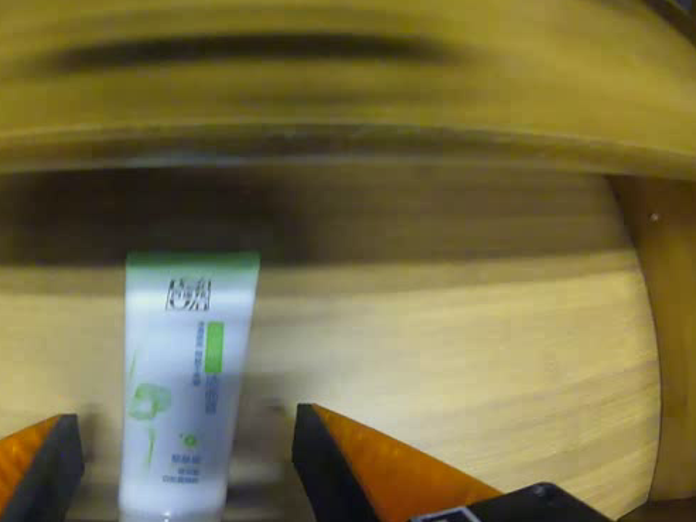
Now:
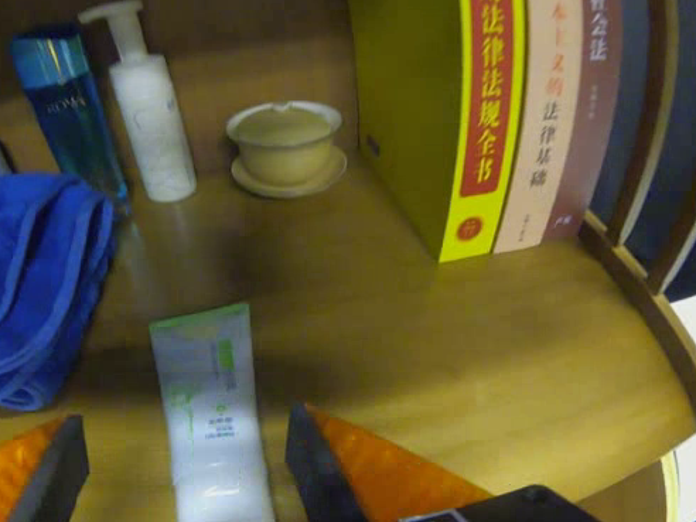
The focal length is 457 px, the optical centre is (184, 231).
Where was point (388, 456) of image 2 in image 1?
on the gripper
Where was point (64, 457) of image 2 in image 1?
on the gripper
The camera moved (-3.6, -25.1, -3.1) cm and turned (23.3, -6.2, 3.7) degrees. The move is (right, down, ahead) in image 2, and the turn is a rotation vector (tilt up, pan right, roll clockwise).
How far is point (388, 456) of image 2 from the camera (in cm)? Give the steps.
In image 1: it moves with the camera, so can't triangulate
Depth ≈ 10.2 cm
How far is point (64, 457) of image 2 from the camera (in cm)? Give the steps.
In image 1: it moves with the camera, so can't triangulate
Depth ≈ 11.9 cm
